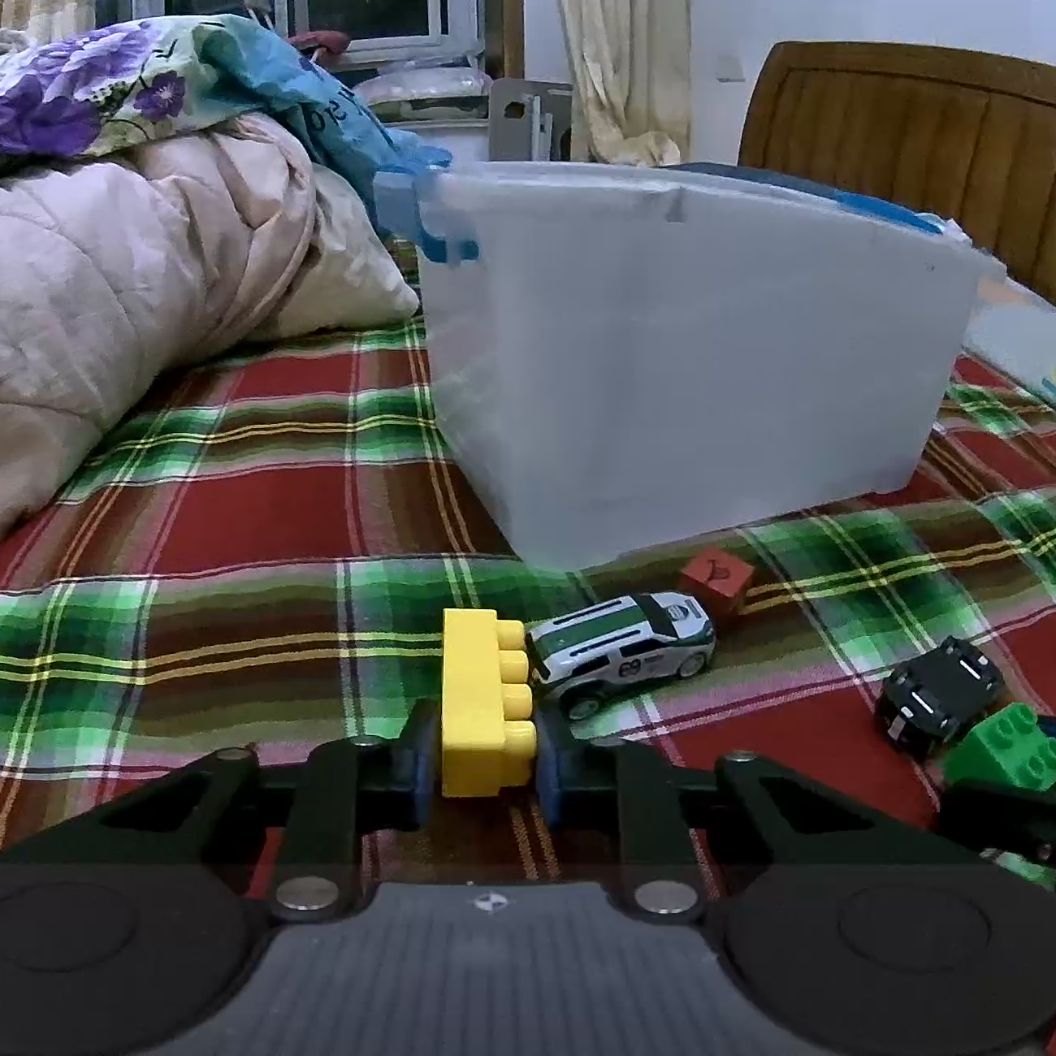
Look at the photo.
1. Toward which side of the frame must the yellow brick seen at [480, 702] be moved to get to the small red cube seen at [714, 577]? Choose left or right.
A) left
B) right
B
2. Based on the photo, is the yellow brick seen at [480, 702] too wide to grip with fingers that open to 42 millimeters?
A) Yes
B) No
B
3. Which 3D move takes the yellow brick seen at [480, 702] to the white-and-green toy car seen at [622, 662], stated as camera left/right, up/down and forward/back distances?
A) right by 41 millimeters / up by 5 millimeters / forward by 28 millimeters
B) left by 41 millimeters / up by 5 millimeters / forward by 28 millimeters
A
